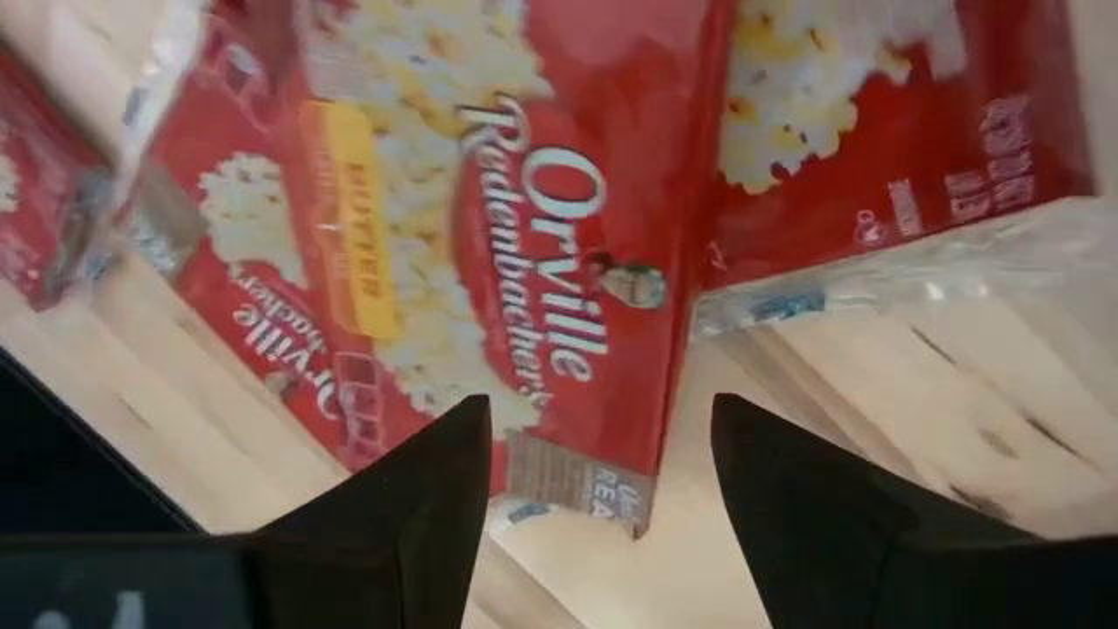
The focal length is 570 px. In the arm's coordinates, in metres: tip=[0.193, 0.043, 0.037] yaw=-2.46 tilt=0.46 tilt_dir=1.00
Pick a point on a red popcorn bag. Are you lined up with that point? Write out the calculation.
Red popcorn bag: at (905, 137)
Going straight down, the gripper lands at: (637, 368)
Offset right in the picture ≈ 0.040 m
Offset up in the picture ≈ 0.050 m
Picture right, in the arm's axes = (cos(yaw), sin(yaw)) = (cos(-2.46), sin(-2.46)) = (-0.777, -0.630)
Picture up, in the arm's axes = (-sin(yaw), cos(yaw)) = (0.630, -0.777)
Move = offset right * picture right + offset up * picture up = 0.040 * (-0.777, -0.630) + 0.050 * (0.630, -0.777) = (0.000, -0.064) m
New position = tip + move = (0.193, 0.043) + (0.000, -0.064) = (0.193, -0.021) m
Distance to move = sqrt(0.000^2 + (-0.064)^2) = 0.064 m
Lined up (within 0.02 m)? 0.064 >= 0.02, so no
